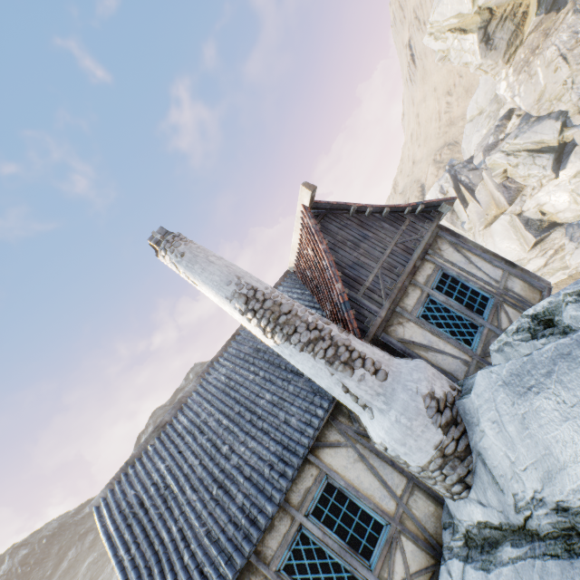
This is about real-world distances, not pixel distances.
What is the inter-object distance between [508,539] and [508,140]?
100 feet

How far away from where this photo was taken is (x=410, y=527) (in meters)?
5.07

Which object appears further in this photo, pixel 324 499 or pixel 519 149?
pixel 519 149

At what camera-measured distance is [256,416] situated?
20.1ft

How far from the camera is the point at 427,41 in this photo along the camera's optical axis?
97.8ft

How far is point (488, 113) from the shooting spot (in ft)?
104

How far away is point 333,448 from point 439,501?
2.07 meters

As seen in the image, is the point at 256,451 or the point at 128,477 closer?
the point at 256,451

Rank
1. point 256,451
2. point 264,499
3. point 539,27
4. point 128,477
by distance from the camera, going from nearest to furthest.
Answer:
point 264,499
point 256,451
point 128,477
point 539,27

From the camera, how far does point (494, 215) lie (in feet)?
88.8

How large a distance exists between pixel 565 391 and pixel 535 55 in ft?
108

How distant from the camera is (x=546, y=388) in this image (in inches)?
134

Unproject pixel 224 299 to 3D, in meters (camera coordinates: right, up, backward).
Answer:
(-1.29, -0.19, -5.71)

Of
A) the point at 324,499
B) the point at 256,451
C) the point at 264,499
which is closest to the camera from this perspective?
the point at 264,499

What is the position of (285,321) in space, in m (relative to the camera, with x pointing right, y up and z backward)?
(-0.09, -0.58, -5.35)

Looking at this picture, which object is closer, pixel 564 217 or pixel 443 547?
pixel 443 547

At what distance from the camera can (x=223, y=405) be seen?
6.74 metres

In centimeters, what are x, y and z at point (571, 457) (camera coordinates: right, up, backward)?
(304, -181, -313)

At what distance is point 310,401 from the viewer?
578cm

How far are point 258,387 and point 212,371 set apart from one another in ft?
5.94

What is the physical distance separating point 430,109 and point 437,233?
2592 inches

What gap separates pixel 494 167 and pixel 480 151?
3315 millimetres

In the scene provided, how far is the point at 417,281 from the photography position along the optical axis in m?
6.71
